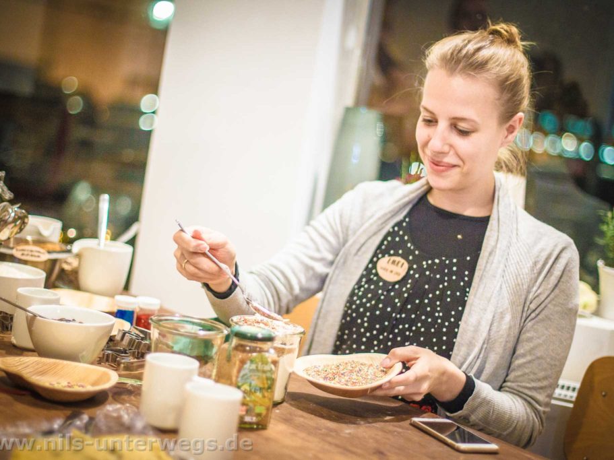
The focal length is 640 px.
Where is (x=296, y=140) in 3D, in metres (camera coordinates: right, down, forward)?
(-0.04, -0.40, 2.83)

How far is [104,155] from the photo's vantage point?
163 inches

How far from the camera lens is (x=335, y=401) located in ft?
4.33

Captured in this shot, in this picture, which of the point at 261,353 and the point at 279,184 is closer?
the point at 261,353

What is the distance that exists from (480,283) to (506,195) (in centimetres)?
30

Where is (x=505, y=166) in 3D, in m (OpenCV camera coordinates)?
(0.64, -0.21, 2.06)

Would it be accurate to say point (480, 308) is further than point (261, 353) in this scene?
Yes

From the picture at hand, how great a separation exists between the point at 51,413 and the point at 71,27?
10.8ft

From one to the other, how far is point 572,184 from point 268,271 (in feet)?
5.18

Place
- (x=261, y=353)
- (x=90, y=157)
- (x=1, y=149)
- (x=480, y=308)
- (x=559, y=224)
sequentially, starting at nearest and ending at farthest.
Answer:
(x=261, y=353) → (x=480, y=308) → (x=559, y=224) → (x=1, y=149) → (x=90, y=157)

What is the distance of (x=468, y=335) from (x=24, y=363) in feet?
3.60

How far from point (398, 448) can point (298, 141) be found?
6.21 ft

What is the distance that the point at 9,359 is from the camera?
1.06 m

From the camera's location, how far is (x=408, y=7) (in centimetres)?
313

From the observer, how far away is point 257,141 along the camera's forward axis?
2.91 meters

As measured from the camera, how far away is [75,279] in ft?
6.31

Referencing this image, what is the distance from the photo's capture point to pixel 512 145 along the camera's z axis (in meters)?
2.05

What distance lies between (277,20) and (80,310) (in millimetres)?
1982

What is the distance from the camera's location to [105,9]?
3.93m

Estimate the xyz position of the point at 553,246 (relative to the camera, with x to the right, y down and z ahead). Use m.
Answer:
(0.68, 0.05, 1.75)

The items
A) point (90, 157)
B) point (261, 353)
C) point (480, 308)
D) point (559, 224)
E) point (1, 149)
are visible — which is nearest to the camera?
point (261, 353)

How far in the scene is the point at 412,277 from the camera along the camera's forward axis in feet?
5.91

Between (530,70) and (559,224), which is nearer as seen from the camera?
(530,70)
